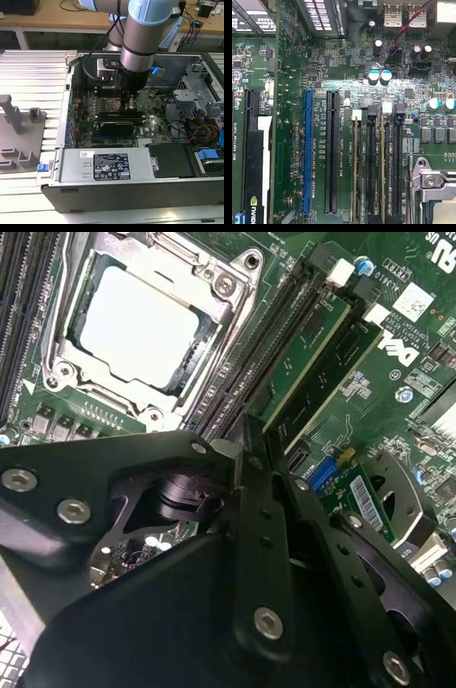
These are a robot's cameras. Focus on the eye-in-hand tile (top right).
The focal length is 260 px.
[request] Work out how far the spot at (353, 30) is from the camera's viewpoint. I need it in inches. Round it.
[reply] Roughly 8 inches
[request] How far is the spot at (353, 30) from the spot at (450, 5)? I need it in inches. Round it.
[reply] Roughly 3 inches
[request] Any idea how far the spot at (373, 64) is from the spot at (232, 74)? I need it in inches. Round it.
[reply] Roughly 4 inches
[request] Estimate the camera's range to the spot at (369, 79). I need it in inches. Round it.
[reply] Roughly 8 inches
